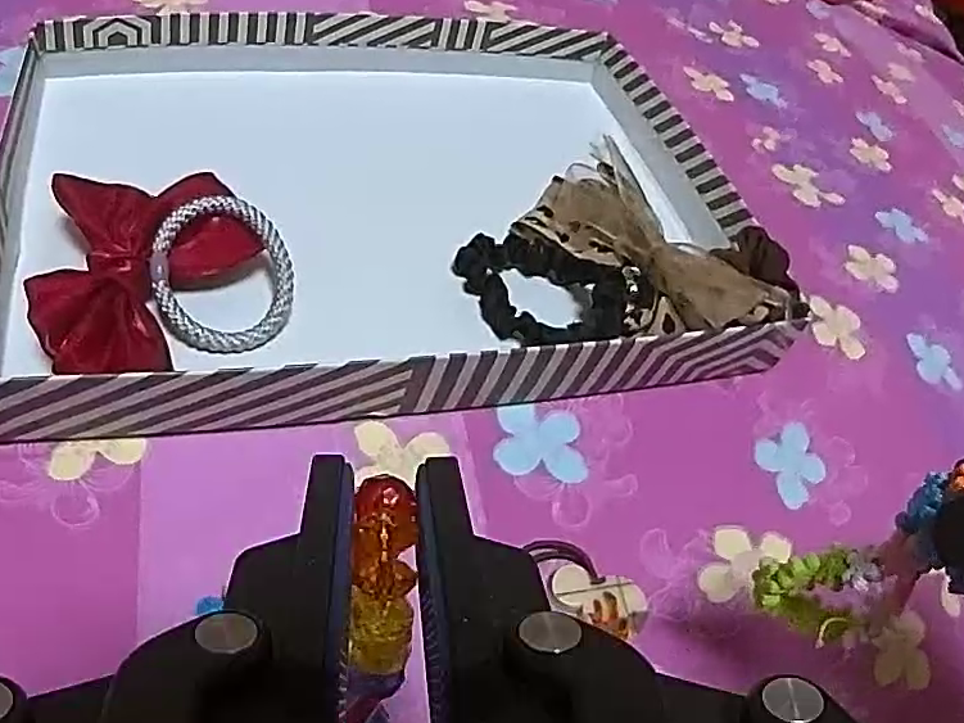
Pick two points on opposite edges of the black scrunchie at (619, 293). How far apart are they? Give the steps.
True size ≈ 7.8 cm
Opposite edges: (452, 267), (631, 323)
Size in pixels = √((631 - 452)² + (323 - 267)²) = 188 px
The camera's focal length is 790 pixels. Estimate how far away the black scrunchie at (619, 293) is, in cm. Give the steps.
Distance from the camera = focal length × true size / size in pixels = 790 × 7.8 / 188 = 32.8 cm
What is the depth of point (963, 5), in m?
0.941
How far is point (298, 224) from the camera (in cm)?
33.9
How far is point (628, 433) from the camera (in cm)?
29.3
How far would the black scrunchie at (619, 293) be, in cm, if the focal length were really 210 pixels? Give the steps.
Distance from the camera = focal length × true size / size in pixels = 210 × 7.8 / 188 = 8.7 cm
